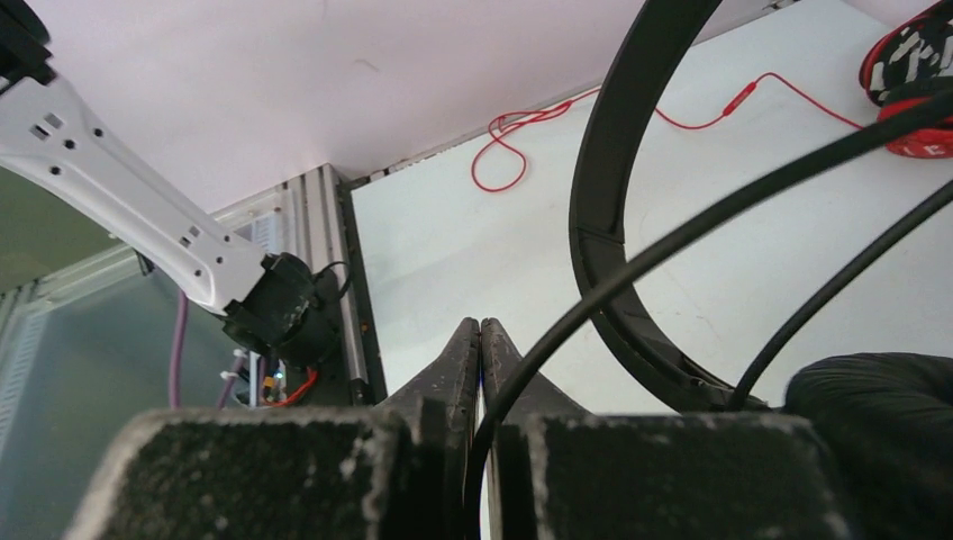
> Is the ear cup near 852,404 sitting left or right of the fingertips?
right
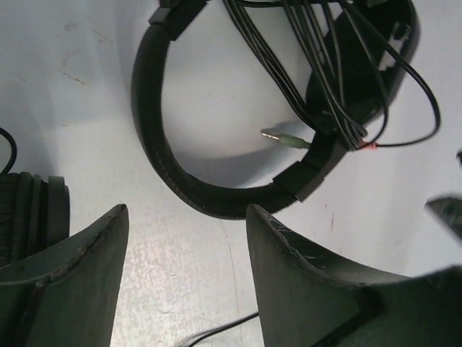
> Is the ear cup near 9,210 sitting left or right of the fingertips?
left
